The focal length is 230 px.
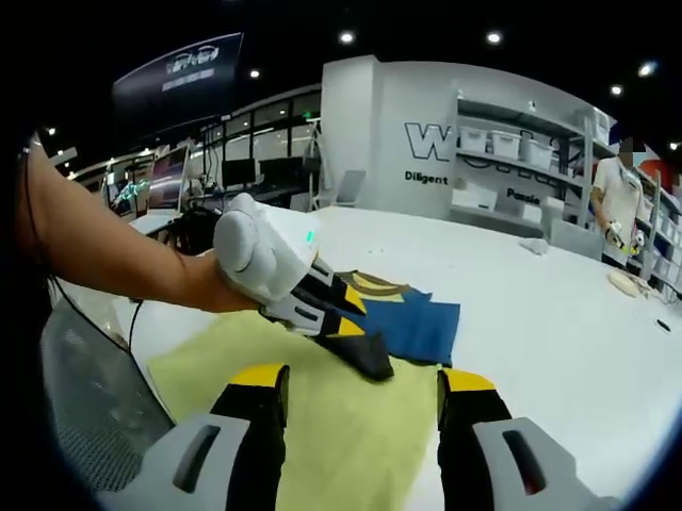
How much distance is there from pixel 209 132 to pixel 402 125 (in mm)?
4883

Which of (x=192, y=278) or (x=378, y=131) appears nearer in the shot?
(x=192, y=278)

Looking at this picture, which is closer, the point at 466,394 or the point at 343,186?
the point at 466,394

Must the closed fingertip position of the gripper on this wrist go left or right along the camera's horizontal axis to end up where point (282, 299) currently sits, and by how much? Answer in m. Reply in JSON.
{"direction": "left", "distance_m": 0.075}

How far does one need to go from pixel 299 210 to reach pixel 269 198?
1.685 feet

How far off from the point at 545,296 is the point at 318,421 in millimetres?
564

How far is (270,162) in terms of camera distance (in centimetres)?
340.2

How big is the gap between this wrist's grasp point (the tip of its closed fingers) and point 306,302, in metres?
0.113

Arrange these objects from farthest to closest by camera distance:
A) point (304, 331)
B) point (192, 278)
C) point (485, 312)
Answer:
1. point (485, 312)
2. point (304, 331)
3. point (192, 278)

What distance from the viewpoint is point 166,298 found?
0.148m

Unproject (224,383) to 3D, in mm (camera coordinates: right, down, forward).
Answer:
(-161, 146, 220)

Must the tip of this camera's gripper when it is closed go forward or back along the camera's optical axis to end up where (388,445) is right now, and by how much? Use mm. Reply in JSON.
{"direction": "forward", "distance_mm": 40}

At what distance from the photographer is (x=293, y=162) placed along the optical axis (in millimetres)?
3175

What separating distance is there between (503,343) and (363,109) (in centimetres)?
273.5

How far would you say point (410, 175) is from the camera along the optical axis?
253.5 cm

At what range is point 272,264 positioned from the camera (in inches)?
5.33

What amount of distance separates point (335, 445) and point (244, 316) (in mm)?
256

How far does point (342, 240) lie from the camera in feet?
2.375

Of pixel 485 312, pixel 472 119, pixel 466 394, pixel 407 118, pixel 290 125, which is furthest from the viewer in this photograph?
pixel 290 125

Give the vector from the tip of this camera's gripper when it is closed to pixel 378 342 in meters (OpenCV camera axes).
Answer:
(0.024, 0.050, 0.174)

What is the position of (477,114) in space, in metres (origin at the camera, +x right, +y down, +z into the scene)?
(1.361, -1.677, 1.770)

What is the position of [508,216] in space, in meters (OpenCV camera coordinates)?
(1.476, -0.481, 1.742)

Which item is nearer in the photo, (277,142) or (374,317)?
(374,317)

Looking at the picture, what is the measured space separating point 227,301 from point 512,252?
86.8cm

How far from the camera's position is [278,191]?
235.0cm

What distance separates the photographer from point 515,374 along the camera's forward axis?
0.231m

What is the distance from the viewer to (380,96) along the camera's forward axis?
2247mm
